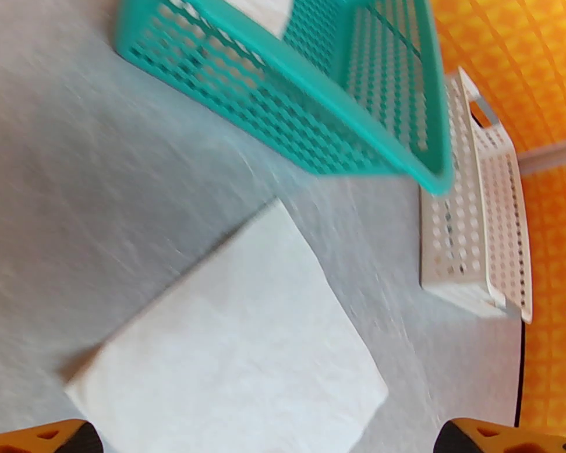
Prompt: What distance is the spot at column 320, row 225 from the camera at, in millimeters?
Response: Approximately 312 millimeters

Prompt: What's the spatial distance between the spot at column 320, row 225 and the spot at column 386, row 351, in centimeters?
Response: Approximately 13.5 centimeters

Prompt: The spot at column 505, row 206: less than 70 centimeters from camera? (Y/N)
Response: Y

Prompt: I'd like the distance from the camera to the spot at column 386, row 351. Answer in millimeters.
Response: Approximately 338 millimeters

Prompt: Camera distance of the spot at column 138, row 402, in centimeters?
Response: Approximately 18.7 centimeters

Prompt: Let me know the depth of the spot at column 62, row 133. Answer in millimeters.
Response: Approximately 190 millimeters

